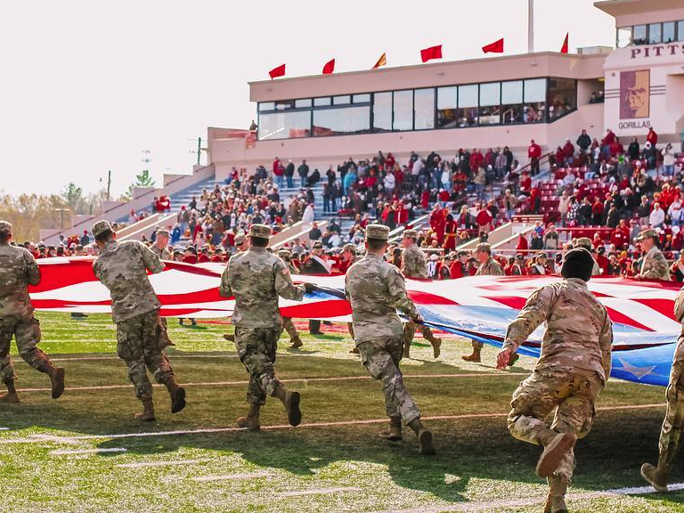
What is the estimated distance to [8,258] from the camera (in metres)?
12.4

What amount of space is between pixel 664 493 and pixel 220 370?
328 inches

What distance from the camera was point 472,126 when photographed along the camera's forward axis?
45478mm

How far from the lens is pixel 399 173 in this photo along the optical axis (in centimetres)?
4233

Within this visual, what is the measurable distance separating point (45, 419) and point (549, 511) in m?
5.34

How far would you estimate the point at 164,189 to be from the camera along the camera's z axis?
52.7 meters

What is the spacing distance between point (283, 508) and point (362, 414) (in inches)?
175

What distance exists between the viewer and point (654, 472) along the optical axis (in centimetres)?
870

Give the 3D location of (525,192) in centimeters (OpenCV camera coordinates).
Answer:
(537, -188, 3840)

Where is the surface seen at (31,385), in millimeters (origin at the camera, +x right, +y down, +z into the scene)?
(-3403, 1413, 14079)

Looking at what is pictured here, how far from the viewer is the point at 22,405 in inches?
487

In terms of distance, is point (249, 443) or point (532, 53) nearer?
point (249, 443)

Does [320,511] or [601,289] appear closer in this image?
[320,511]

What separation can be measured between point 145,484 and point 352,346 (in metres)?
11.8

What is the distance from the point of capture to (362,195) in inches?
1633

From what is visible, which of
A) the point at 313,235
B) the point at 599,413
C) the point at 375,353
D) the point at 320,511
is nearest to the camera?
the point at 320,511

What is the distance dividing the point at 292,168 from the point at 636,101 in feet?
41.6

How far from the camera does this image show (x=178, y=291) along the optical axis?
14.4 metres

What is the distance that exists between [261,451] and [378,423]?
6.42 feet

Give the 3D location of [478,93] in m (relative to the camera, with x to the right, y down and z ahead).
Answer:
(4.77, -5.69, 45.50)

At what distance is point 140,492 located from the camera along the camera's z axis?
27.3 feet

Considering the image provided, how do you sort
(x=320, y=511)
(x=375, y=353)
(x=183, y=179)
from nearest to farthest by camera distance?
(x=320, y=511) < (x=375, y=353) < (x=183, y=179)

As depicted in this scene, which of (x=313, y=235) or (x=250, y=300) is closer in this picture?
(x=250, y=300)
